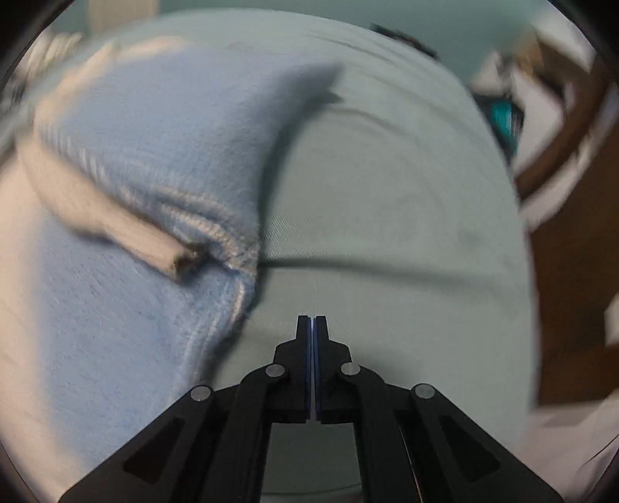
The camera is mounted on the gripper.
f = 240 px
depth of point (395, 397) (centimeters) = 6.5
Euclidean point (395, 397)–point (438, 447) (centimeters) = 2.5
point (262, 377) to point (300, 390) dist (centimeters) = 1.3
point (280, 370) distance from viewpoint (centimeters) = 7.3
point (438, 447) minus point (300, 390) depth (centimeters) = -3.0
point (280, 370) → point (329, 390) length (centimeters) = 1.8
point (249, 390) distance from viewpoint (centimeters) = 6.3
